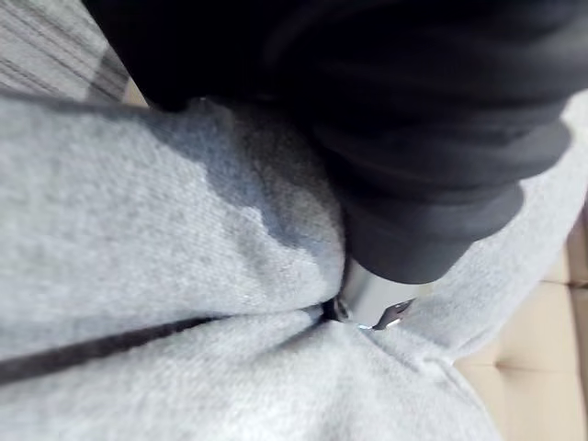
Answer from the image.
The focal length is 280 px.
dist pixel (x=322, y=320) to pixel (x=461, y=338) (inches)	2
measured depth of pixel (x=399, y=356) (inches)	4
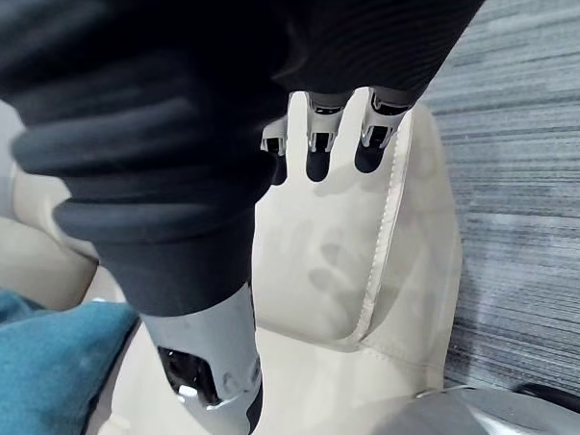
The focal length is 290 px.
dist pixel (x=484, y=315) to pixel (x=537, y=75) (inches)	20
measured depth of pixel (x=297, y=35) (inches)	2
